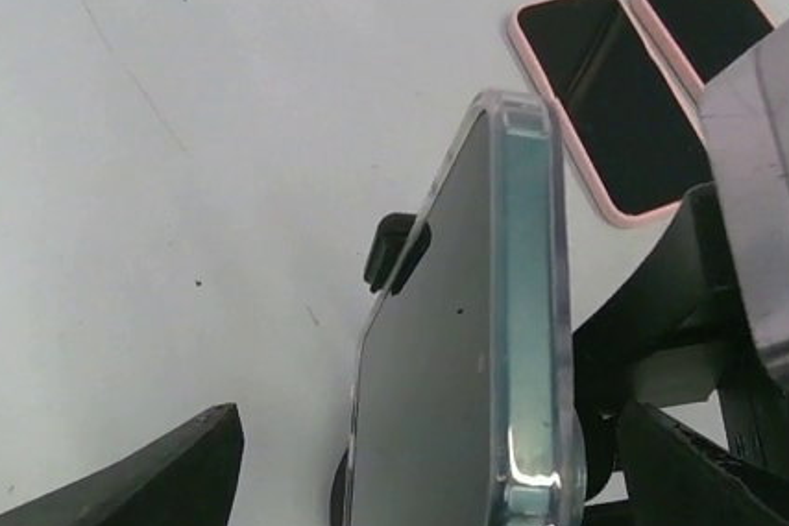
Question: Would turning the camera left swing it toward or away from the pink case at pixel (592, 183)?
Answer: Away from

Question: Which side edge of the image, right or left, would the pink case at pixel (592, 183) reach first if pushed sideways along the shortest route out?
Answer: Right

